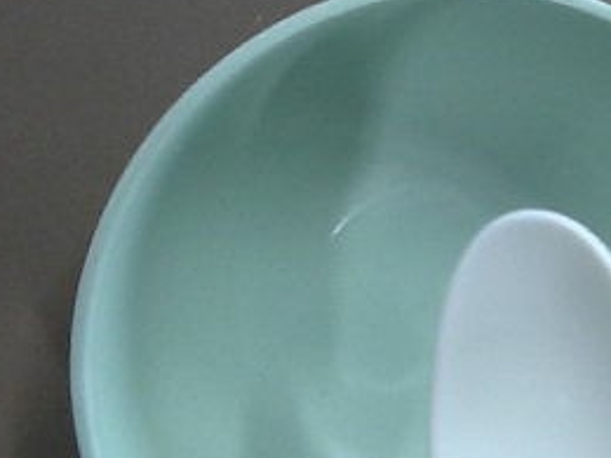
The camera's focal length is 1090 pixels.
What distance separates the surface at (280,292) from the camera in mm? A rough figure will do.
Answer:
Approximately 235 mm.
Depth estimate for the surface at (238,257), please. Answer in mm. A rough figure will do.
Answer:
Approximately 227 mm.
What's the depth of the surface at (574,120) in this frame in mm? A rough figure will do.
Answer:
Approximately 214 mm.
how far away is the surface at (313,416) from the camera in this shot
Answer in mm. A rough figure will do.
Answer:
Approximately 237 mm.
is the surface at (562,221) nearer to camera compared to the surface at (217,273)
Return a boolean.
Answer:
True
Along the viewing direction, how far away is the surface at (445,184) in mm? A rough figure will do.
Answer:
Approximately 236 mm.
